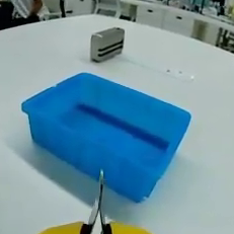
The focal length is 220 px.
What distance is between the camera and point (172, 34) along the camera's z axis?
89.2 centimetres

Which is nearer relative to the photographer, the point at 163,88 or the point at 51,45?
the point at 163,88

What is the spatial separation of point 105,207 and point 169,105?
143 millimetres

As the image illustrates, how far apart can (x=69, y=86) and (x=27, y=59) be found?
0.260 meters

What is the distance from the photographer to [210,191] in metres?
0.226

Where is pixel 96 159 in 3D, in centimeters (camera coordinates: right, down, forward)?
(-1.9, 4.1, 20.0)

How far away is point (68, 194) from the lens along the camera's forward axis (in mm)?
200

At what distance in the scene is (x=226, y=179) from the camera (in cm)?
24.4

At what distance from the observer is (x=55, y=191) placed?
0.660 ft

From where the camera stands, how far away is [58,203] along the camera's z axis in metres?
0.191

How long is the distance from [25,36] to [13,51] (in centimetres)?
15.1

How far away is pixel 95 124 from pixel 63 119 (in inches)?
1.79

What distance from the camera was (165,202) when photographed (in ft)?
0.690

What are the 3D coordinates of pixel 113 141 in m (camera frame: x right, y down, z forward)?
(-0.005, 0.031, 0.272)

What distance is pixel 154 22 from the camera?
94.30 inches

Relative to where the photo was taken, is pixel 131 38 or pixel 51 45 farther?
pixel 131 38

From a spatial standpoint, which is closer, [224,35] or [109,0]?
[109,0]
